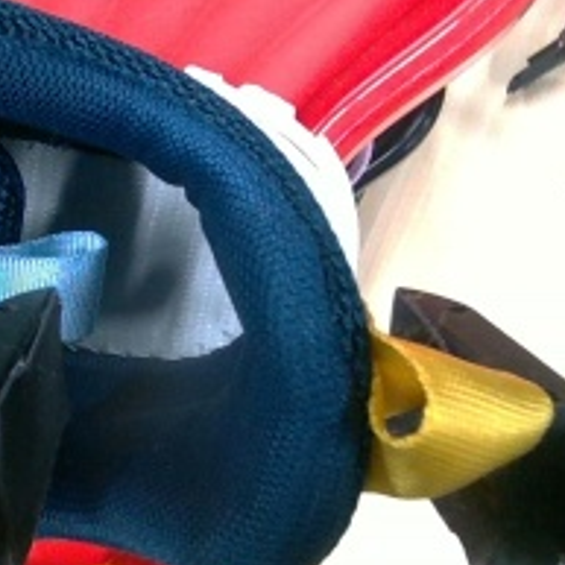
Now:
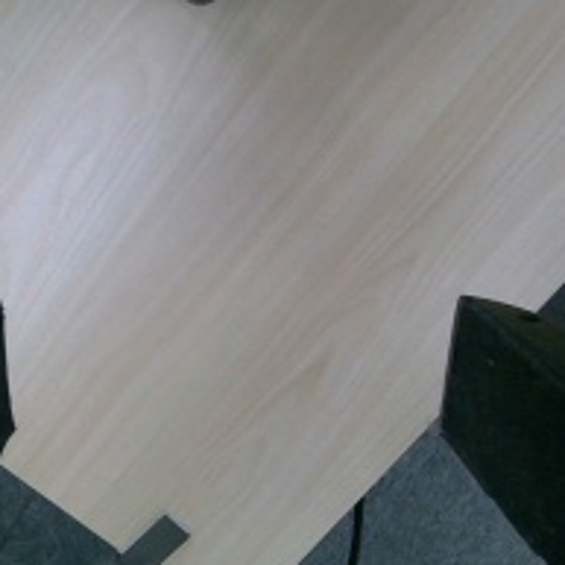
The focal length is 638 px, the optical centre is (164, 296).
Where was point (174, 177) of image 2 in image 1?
hidden
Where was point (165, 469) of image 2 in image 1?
out of view
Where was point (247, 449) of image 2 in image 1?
out of view
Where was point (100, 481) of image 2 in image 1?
out of view
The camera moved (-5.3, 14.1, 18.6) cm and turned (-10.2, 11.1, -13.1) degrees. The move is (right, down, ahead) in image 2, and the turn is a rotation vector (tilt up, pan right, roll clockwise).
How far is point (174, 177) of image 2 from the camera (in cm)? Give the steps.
In image 1: hidden, so can't triangulate
Depth by eye ≈ 33.6 cm
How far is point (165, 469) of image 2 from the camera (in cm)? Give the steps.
In image 1: out of view, so can't triangulate
Depth by eye ≈ 37.2 cm
